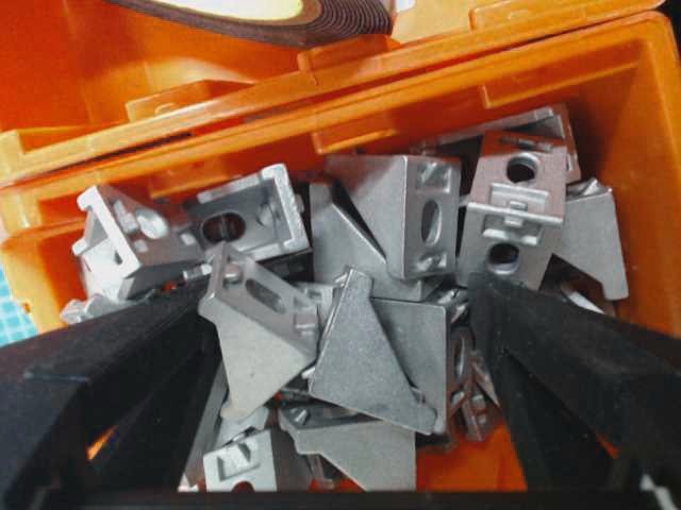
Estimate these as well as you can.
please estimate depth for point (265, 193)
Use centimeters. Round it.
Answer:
15
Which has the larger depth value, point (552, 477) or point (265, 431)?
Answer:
point (265, 431)
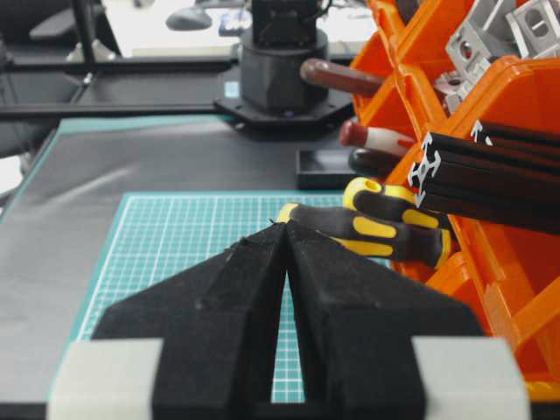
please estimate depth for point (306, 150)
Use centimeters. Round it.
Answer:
66
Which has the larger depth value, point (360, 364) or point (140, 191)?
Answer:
point (140, 191)
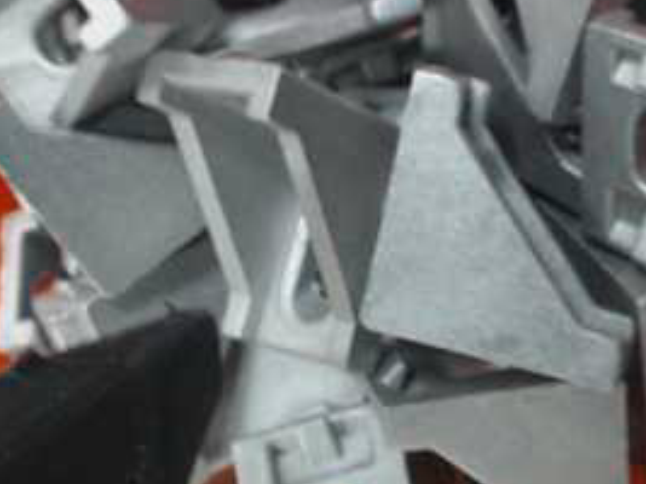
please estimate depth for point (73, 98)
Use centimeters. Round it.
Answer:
18
